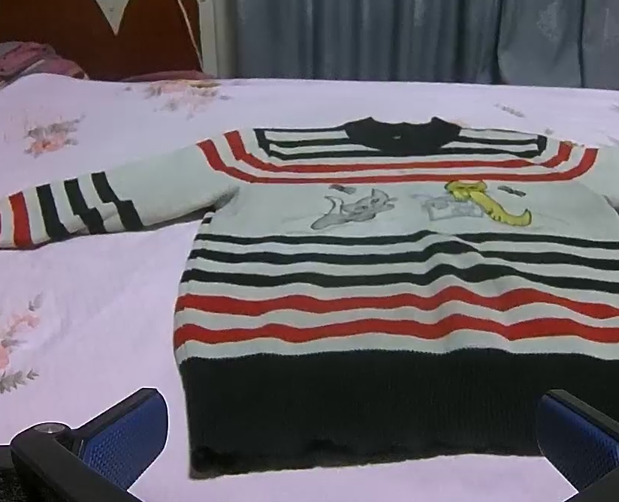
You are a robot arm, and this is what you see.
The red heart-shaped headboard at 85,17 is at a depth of 193.4 centimeters.
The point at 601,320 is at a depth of 41.6 centimeters.
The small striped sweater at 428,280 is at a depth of 47.2 centimeters.
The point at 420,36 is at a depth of 187.7 centimeters.
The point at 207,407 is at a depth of 36.4 centimeters.
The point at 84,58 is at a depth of 200.6 centimeters.
